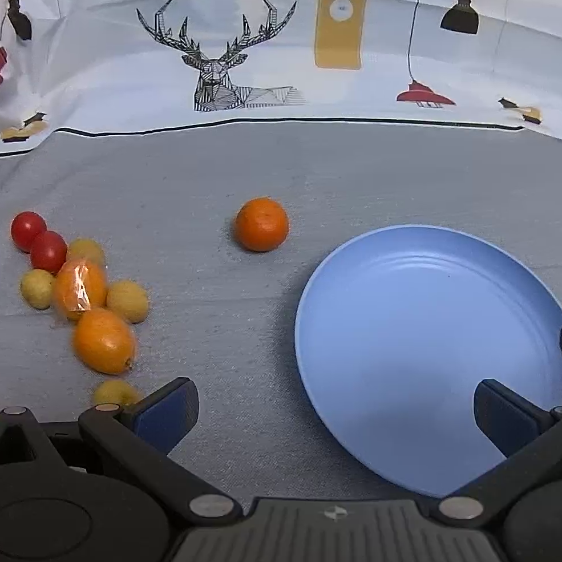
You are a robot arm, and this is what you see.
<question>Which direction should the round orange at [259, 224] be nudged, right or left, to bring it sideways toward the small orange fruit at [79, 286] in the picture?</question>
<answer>Left.</answer>
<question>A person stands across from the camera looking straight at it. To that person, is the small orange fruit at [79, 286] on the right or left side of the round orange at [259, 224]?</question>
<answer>Right.</answer>
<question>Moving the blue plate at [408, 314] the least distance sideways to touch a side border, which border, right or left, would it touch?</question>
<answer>Right.</answer>
